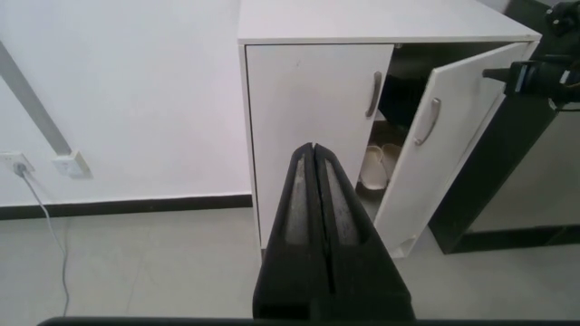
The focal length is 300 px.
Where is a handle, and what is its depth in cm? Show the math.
Position in the image: (420, 139)
Endpoints: (417, 145), (440, 99)
Size in the image = √((440 − 417)² + (145 − 99)²) = 51 px
Actual size ≈ 8.9 cm
Depth = focal length × actual size / size in the image = 300 × 8.9 / 51 = 52.4 cm
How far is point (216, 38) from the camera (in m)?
0.668
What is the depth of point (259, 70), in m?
0.447
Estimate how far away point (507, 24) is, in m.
0.497
